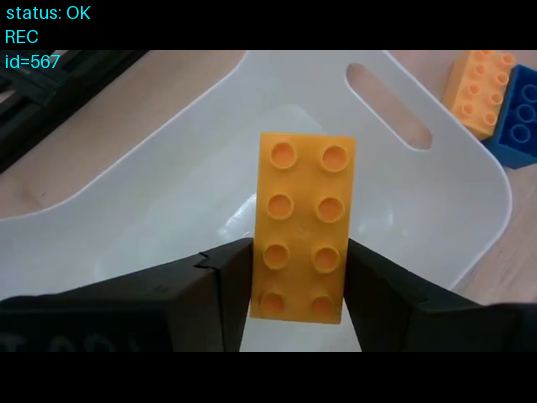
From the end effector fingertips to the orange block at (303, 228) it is 0.8 inches.
